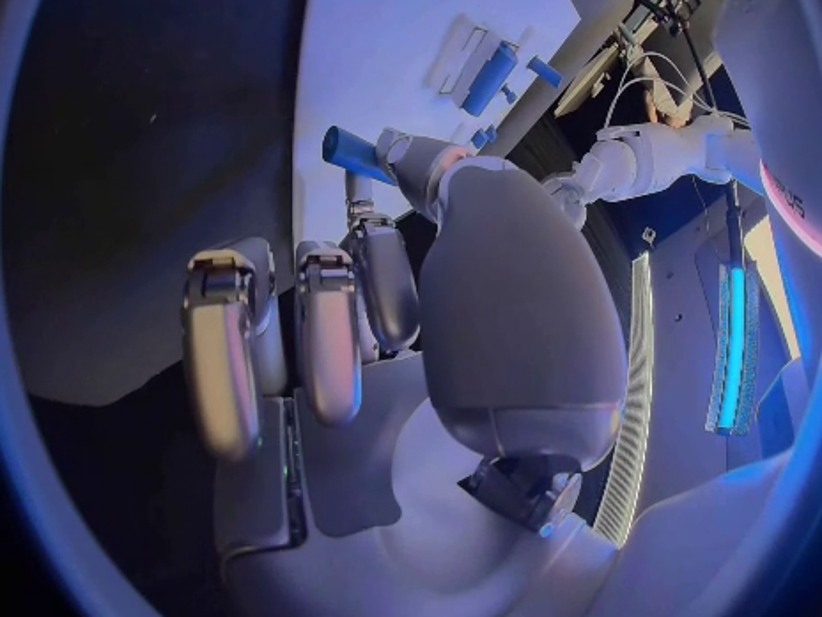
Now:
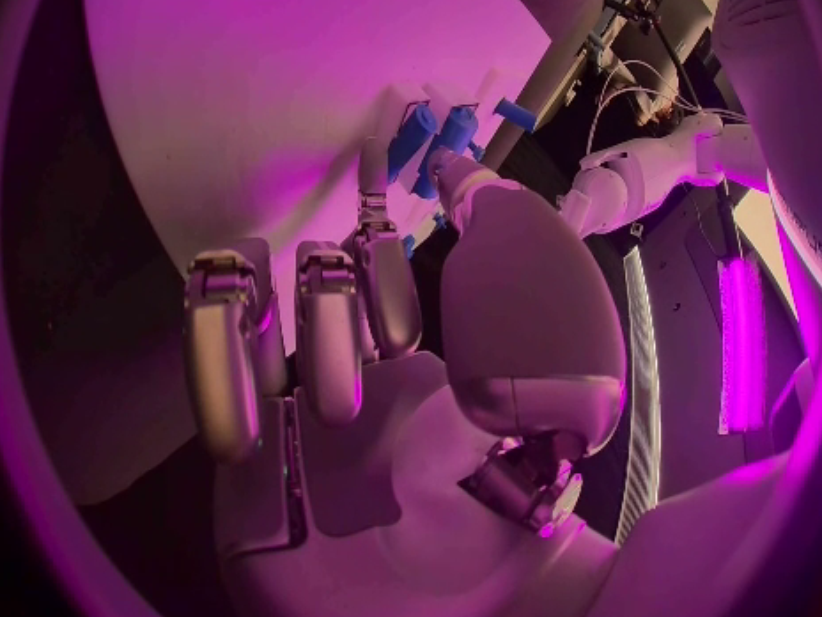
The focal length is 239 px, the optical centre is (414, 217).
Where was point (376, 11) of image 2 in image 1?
out of view
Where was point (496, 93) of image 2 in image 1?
[532, 48]
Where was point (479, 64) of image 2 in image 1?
[520, 19]
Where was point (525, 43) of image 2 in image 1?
[557, 15]
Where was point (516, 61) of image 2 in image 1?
[549, 27]
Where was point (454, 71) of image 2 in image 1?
[503, 19]
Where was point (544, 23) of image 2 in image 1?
[576, 2]
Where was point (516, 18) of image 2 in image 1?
out of view
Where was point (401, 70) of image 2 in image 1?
[471, 4]
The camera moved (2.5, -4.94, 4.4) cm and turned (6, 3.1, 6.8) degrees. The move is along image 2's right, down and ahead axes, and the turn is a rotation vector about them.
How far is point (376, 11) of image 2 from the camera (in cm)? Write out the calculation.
Same point in image 1: out of view, so can't triangulate
Depth by eye ~ 7.7 cm
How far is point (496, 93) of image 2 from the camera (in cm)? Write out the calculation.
Same point in image 1: (532, 48)
Lens distortion: too large to triangulate
Depth by eye ~ 22.0 cm
